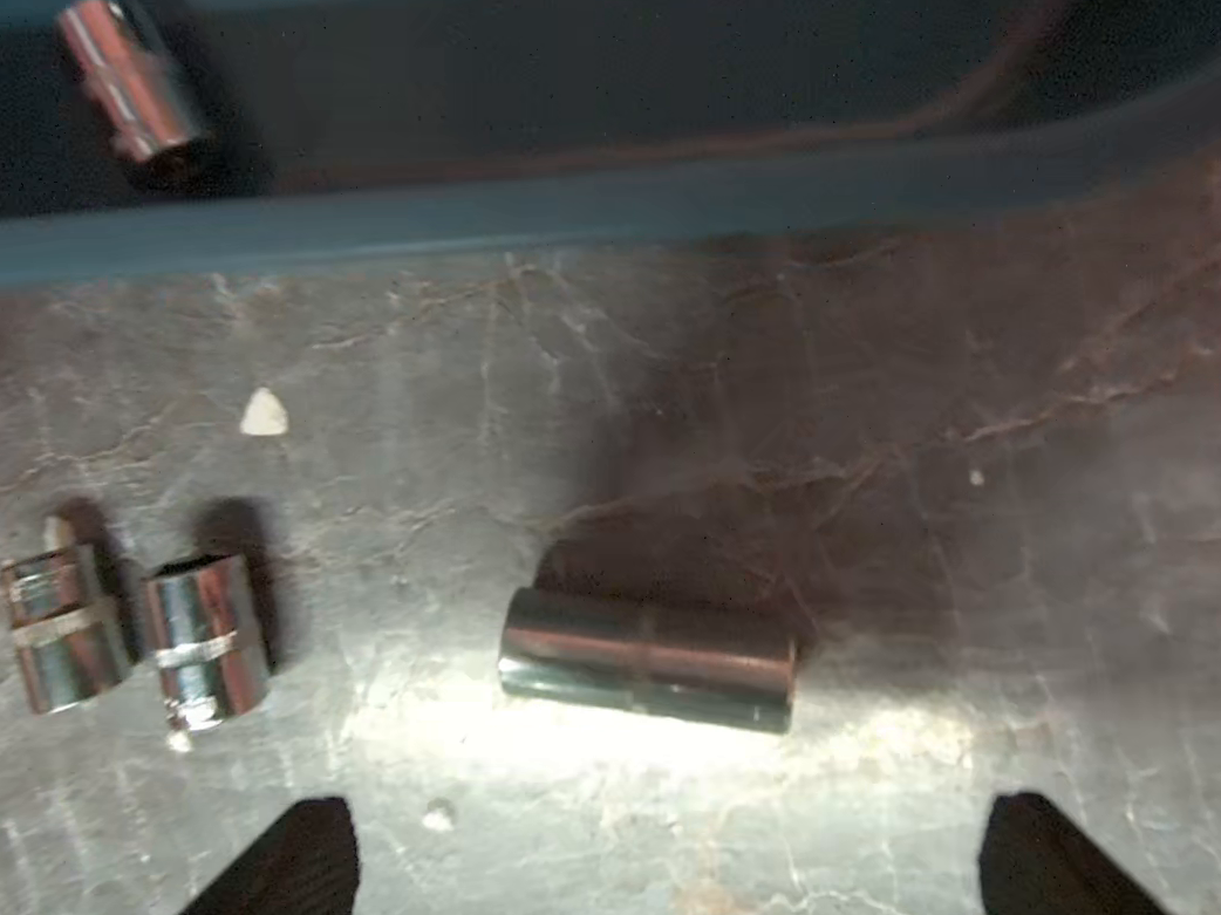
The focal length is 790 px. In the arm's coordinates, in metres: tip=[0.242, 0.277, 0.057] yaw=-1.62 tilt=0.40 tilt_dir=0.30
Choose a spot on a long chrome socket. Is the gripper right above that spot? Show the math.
Long chrome socket: at (649, 666)
Where the gripper would land: (688, 706)
Error right in the image ≈ -0.007 m
Error up in the image ≈ 0.006 m
Image right, in the arm's axes = (cos(yaw), sin(yaw)) = (cos(-1.62), sin(-1.62)) = (-0.049, -0.999)
Image up, in the arm's axes = (-sin(yaw), cos(yaw)) = (0.999, -0.049)
Move = error right * image right + error up * image up = -0.007 * (-0.049, -0.999) + 0.006 * (0.999, -0.049) = (0.006, 0.007) m
Target = tip + move = (0.242, 0.277) + (0.006, 0.007) = (0.248, 0.284) m
Length of the move = sqrt(0.006^2 + 0.007^2) = 0.009 m
Lined up (within 0.02 m)? 0.009 < 0.02, so yes
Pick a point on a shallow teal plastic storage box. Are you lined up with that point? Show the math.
Shallow teal plastic storage box: at (397, 225)
Where the gripper would land: (688, 706)
Error right in the image ≈ -0.021 m
Error up in the image ≈ 0.067 m
Image right, in the arm's axes = (cos(yaw), sin(yaw)) = (cos(-1.62), sin(-1.62)) = (-0.049, -0.999)
Image up, in the arm's axes = (-sin(yaw), cos(yaw)) = (0.999, -0.049)
Move = error right * image right + error up * image up = -0.021 * (-0.049, -0.999) + 0.067 * (0.999, -0.049) = (0.068, 0.018) m
Target = tip + move = (0.242, 0.277) + (0.068, 0.018) = (0.310, 0.295) m
Length of the move = sqrt(0.068^2 + 0.018^2) = 0.070 m
Lined up (within 0.02 m)? 0.070 >= 0.02, so no
